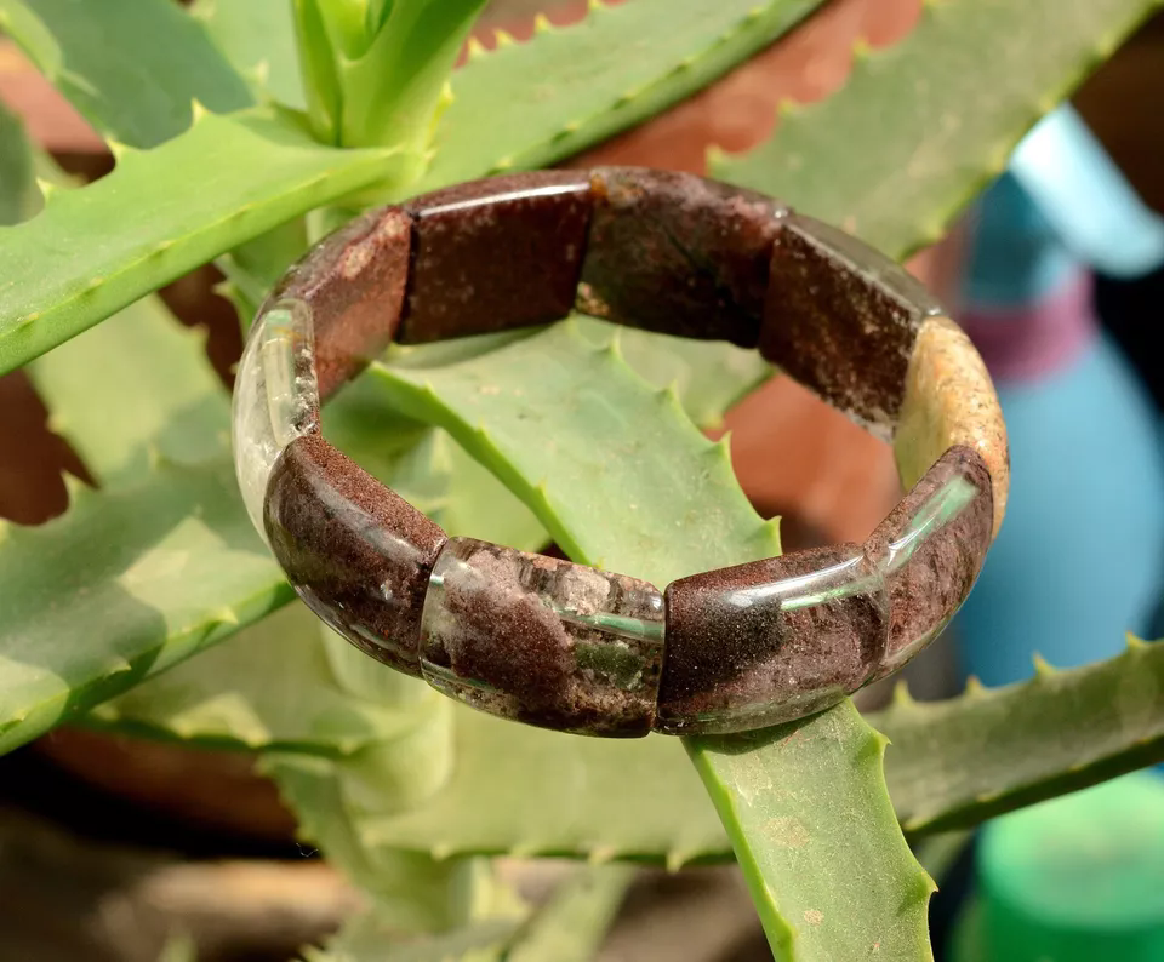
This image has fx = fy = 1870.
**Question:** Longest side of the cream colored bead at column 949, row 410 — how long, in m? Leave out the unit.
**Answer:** 0.021

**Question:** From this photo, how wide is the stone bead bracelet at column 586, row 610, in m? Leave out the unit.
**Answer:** 0.066

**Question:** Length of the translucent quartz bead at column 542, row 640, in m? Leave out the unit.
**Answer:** 0.019

